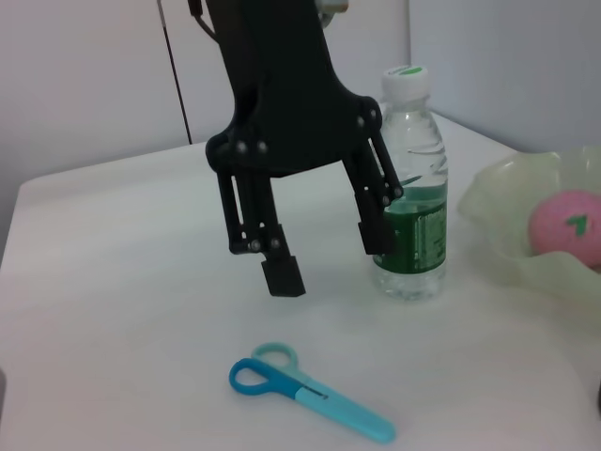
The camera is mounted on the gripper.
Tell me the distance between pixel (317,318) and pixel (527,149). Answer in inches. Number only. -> 15.8
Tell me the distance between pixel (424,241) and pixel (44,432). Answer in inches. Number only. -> 11.5
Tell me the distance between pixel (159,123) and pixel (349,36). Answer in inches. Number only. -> 12.4
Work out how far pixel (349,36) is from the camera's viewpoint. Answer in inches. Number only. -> 34.1
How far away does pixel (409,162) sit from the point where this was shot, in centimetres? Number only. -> 40.5
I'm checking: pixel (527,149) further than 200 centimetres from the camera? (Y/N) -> N
